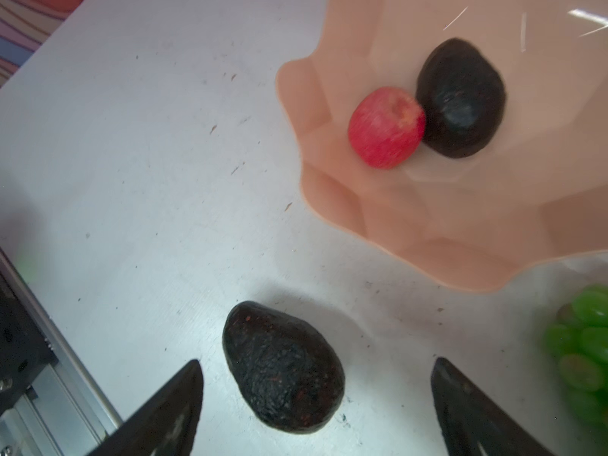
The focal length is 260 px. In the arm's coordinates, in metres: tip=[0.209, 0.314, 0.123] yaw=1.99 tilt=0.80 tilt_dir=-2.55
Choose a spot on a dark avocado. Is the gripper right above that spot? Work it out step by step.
Dark avocado: at (461, 89)
Where the gripper would land: (333, 346)
Gap right in the image ≈ 0.097 m
Gap up in the image ≈ 0.161 m
Image right, in the arm's axes = (cos(yaw), sin(yaw)) = (cos(1.99), sin(1.99)) = (-0.407, 0.913)
Image up, in the arm's axes = (-sin(yaw), cos(yaw)) = (-0.913, -0.407)
Move = gap right × image right + gap up × image up = 0.097 × (-0.407, 0.913) + 0.161 × (-0.913, -0.407) = (-0.186, 0.023) m
New position = tip + move = (0.209, 0.314) + (-0.186, 0.023) = (0.023, 0.337) m
Length of the move = √((-0.186)² + 0.023²) = 0.187 m
Lined up (within 0.02 m)? 0.187 ≥ 0.02, so no
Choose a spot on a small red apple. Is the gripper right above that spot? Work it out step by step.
Small red apple: at (387, 122)
Where the gripper would land: (333, 346)
Gap right in the image ≈ 0.044 m
Gap up in the image ≈ 0.141 m
Image right, in the arm's axes = (cos(yaw), sin(yaw)) = (cos(1.99), sin(1.99)) = (-0.407, 0.913)
Image up, in the arm's axes = (-sin(yaw), cos(yaw)) = (-0.913, -0.407)
Move = gap right × image right + gap up × image up = 0.044 × (-0.407, 0.913) + 0.141 × (-0.913, -0.407) = (-0.147, -0.017) m
New position = tip + move = (0.209, 0.314) + (-0.147, -0.017) = (0.062, 0.297) m
Length of the move = √((-0.147)² + (-0.017)²) = 0.148 m
Lined up (within 0.02 m)? 0.148 ≥ 0.02, so no
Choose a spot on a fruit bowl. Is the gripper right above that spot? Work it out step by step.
Fruit bowl: at (557, 193)
Where the gripper would land: (333, 346)
Gap right in the image ≈ 0.156 m
Gap up in the image ≈ 0.092 m
Image right, in the arm's axes = (cos(yaw), sin(yaw)) = (cos(1.99), sin(1.99)) = (-0.407, 0.913)
Image up, in the arm's axes = (-sin(yaw), cos(yaw)) = (-0.913, -0.407)
Move = gap right × image right + gap up × image up = 0.156 × (-0.407, 0.913) + 0.092 × (-0.913, -0.407) = (-0.147, 0.105) m
New position = tip + move = (0.209, 0.314) + (-0.147, 0.105) = (0.062, 0.419) m
Length of the move = √((-0.147)² + 0.105²) = 0.181 m
Lined up (within 0.02 m)? 0.181 ≥ 0.02, so no
